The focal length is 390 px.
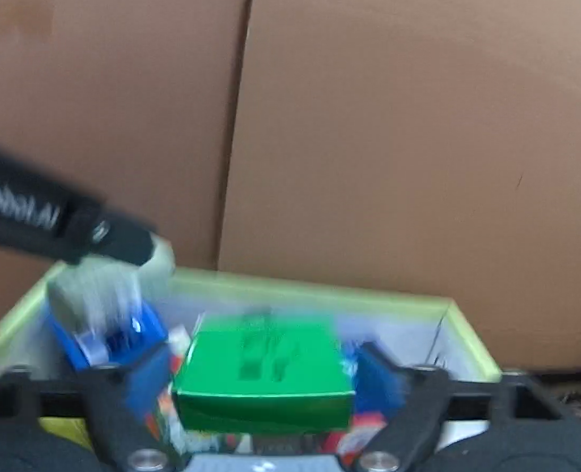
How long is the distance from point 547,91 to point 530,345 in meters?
0.23

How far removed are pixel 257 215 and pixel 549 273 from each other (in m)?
0.26

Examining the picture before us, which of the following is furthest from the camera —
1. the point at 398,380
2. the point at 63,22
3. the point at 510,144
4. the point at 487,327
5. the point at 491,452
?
the point at 487,327

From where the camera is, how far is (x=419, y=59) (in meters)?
0.24

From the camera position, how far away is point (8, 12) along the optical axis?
205 millimetres

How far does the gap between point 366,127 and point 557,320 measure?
0.27m

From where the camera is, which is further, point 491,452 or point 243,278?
point 243,278

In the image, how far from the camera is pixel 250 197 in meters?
0.27

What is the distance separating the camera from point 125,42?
22.9 centimetres

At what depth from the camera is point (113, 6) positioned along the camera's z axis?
0.717ft

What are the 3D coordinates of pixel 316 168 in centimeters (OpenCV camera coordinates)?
(1.8, -4.6, 26.2)

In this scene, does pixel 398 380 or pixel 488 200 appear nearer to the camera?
pixel 398 380

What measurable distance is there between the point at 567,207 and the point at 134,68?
1.175 ft

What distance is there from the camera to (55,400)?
0.233 feet

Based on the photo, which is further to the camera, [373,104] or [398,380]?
[373,104]

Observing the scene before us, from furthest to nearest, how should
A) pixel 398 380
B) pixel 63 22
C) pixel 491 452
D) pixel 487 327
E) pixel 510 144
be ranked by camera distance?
pixel 487 327
pixel 510 144
pixel 63 22
pixel 398 380
pixel 491 452

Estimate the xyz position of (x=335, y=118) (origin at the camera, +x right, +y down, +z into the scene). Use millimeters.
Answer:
(30, -78, 252)

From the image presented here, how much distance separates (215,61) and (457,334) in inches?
9.67

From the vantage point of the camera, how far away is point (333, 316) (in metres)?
0.27

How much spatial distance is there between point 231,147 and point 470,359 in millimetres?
209

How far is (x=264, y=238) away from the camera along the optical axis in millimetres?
276

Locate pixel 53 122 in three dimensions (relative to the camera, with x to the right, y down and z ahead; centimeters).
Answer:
(-17.0, -8.4, 24.1)

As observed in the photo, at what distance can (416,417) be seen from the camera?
0.229ft
